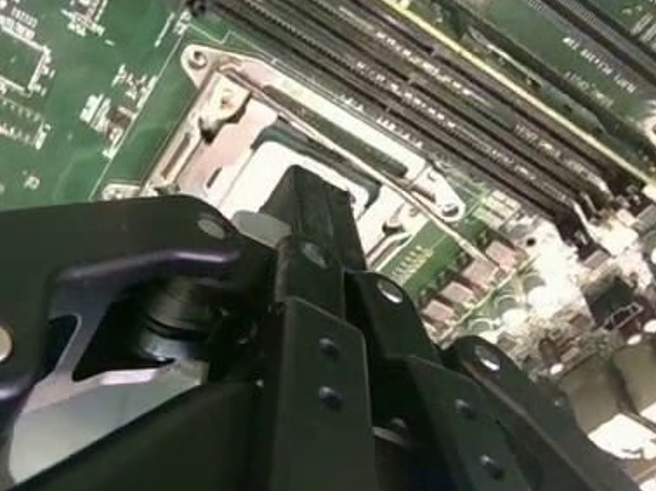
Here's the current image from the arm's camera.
Compare the depth of the spot at pixel <205, 301> and the spot at pixel <386, 134>; which is closer to the camera? Answer in a sentence.
Answer: In the comparison between the spot at pixel <205, 301> and the spot at pixel <386, 134>, the closer to the camera is the spot at pixel <205, 301>.
Which is closer: the spot at pixel <549, 335>, the spot at pixel <235, 387>? Answer in a sentence.
Answer: Comparing the spot at pixel <549, 335> with the spot at pixel <235, 387>, the nearer to the camera is the spot at pixel <235, 387>.
From where this photo was taken, how far away is the spot at pixel <290, 222>? Answer in a sentence.
Answer: The scene depth at the spot at pixel <290, 222> is 14.1 cm.
